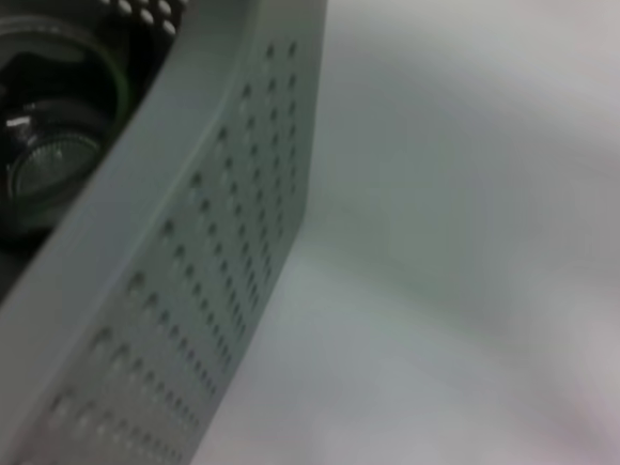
Q: Which is more close to camera, the grey-green storage bin located at (x=206, y=305) or the spot at pixel (x=424, y=15)? Use a full sentence.
A: Between the grey-green storage bin located at (x=206, y=305) and the spot at pixel (x=424, y=15), the one closer to the camera is the grey-green storage bin located at (x=206, y=305).
Q: the depth at the spot at pixel (x=123, y=440)? Use a full sentence.
A: From where the picture was taken, the spot at pixel (x=123, y=440) is about 13 centimetres away.
Q: How far into the scene is the spot at pixel (x=552, y=184), counting from the camera? Use a full sentence.
A: Relative to the camera, the spot at pixel (x=552, y=184) sits at a depth of 26 centimetres.
Q: Give me the depth of the spot at pixel (x=327, y=343). Use a full sentence.
A: The camera is separated from the spot at pixel (x=327, y=343) by 23 centimetres.
Q: So how far away from us is the spot at pixel (x=28, y=120) in this picture? Use a full sentence.
A: From where the picture was taken, the spot at pixel (x=28, y=120) is about 25 centimetres away.
Q: Next: the spot at pixel (x=514, y=192) or the spot at pixel (x=257, y=73), which is closer to the camera? Use a full sentence.
A: Comparing the spot at pixel (x=514, y=192) and the spot at pixel (x=257, y=73), the smaller distance from the camera belongs to the spot at pixel (x=257, y=73).
Q: What's the straight distance from the spot at pixel (x=424, y=15) over to the grey-green storage bin located at (x=206, y=305)? Use a full sentence.
A: In the real scene, the spot at pixel (x=424, y=15) and the grey-green storage bin located at (x=206, y=305) are separated by 19 centimetres, point to point.
Q: I'm wondering how far the spot at pixel (x=327, y=343) is from the spot at pixel (x=28, y=120). Use a full sentence.
A: The vector from the spot at pixel (x=28, y=120) to the spot at pixel (x=327, y=343) has a length of 14 centimetres.
